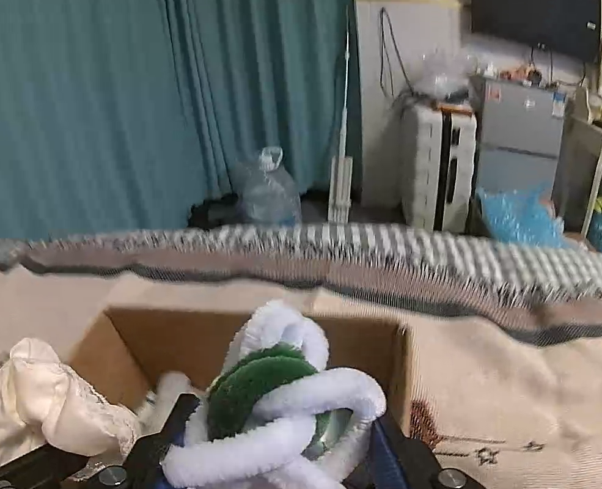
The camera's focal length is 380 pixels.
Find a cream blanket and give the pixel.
558,404
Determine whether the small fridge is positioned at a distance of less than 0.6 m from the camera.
No.
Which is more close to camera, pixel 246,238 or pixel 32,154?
Pixel 246,238.
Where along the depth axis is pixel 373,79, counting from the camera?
1.719 m.
